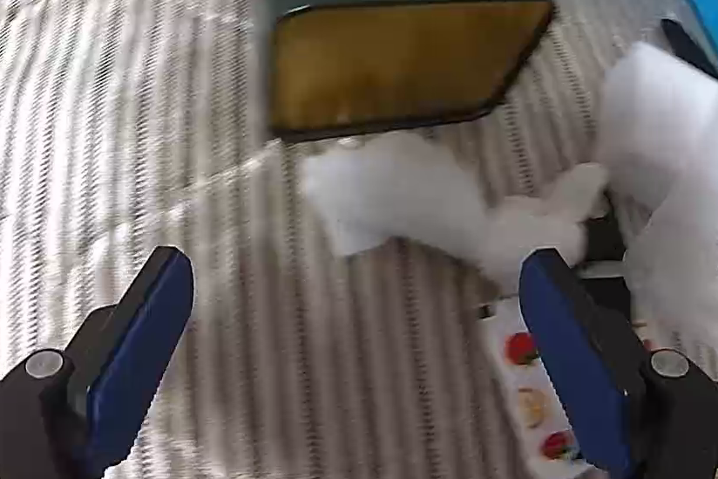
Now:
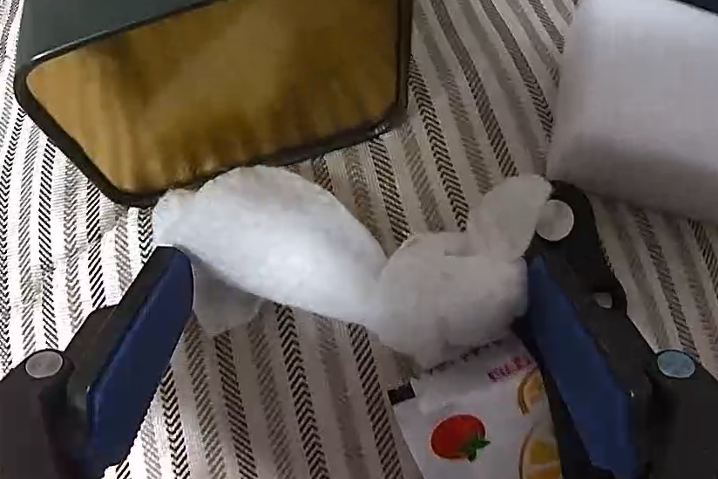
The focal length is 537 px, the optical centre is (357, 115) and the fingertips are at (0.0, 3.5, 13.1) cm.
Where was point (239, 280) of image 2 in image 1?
[378, 216]
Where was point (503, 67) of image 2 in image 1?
[561, 85]
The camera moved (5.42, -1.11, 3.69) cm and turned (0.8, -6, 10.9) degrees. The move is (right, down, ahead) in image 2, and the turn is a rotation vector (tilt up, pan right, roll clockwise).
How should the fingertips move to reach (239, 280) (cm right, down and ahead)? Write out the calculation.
Same point in image 1: (378, 216)
Lens distortion: small
Without the rotation = (378, 216) rotated by (-0.8, 6, -10.9) degrees = (454, 214)
Shift in x = 454 − 239 = 215 px
Pixels from centre = 454 − 357 = 97 px
Depth = (focal length × move right − pixels from centre × move ahead) ÷ shift = (537 × 5.42 − 97 × 3.69) ÷ 215 = (2910.54 − 357.93) ÷ 215 = 2552.61 ÷ 215 = 11.9 cm
Right of the camera ≈ -2.7 cm
Down from the camera ≈ 3.8 cm
From the fingertips = (right, down, depth) − fingertips = (-2.7, 3.8, 11.9) − (0.0, 3.5, 13.1) = (-2.7, 0.3, -1.2) cm
Is that point where the fingertips would close? maybe
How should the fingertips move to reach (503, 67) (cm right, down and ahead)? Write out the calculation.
Same point in image 1: (561, 85)
Lens distortion: too large to triangulate
Depth by eye ≈ 15.4 cm
Right of the camera = (x − centre x) × depth ÷ focal length = (503 − 357) × 15.4 ÷ 537 = 4.2 cm
Down from the camera = (y − centre y) × depth ÷ focal length = (67 − 115) × 15.4 ÷ 537 = -1.4 cm
From the fingertips = (right, down, depth) − fingertips = (4.2, -1.4, 15.4) − (0.0, 3.5, 13.1) = (4.2, -4.9, 2.3) cm
Is that point where the fingertips would close? no
